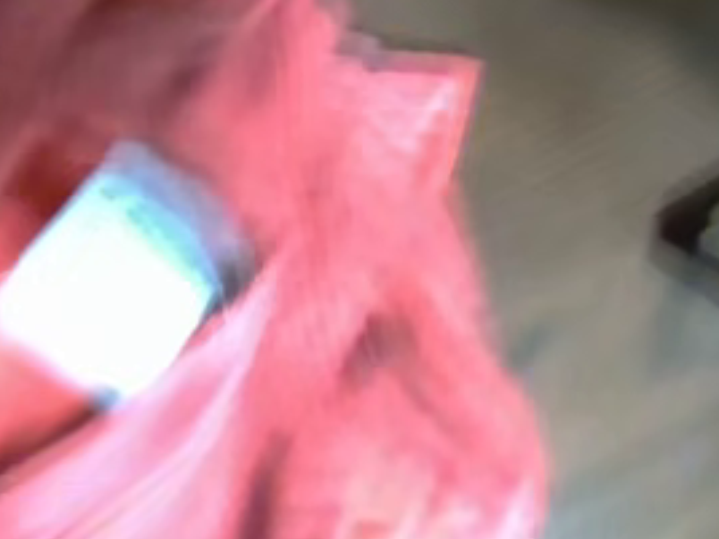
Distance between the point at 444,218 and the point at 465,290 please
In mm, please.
25 millimetres.
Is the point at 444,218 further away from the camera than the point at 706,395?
No.
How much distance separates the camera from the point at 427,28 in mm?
270 millimetres.
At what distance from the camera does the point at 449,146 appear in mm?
274 millimetres.
